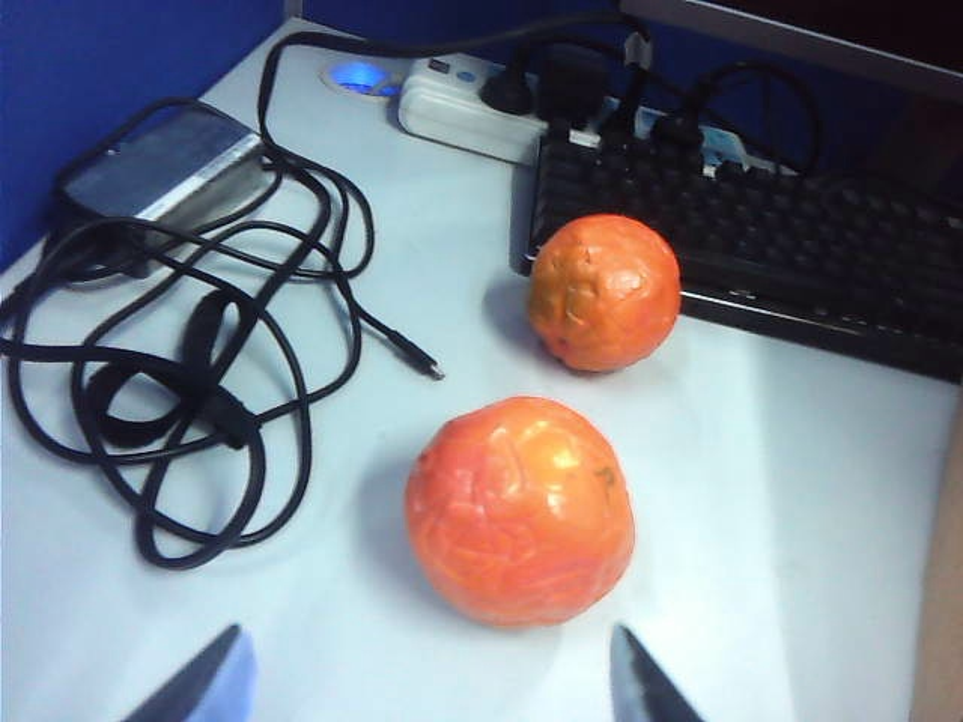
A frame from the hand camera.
(1) how much to nudge the hand left or right for the keyboard at (783, 250)
Solution: About 7.2 inches to the right.
(2) how far do the fingers have to go forward to get to the keyboard at (783, 250)
Solution: Still 13.2 inches.
